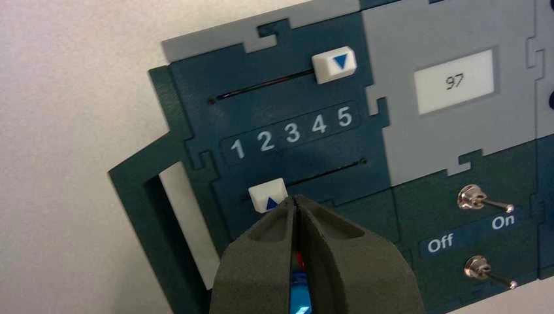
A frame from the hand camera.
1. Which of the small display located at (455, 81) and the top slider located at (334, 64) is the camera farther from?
The small display is deeper.
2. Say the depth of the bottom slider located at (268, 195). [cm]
Looks like 14.6cm.
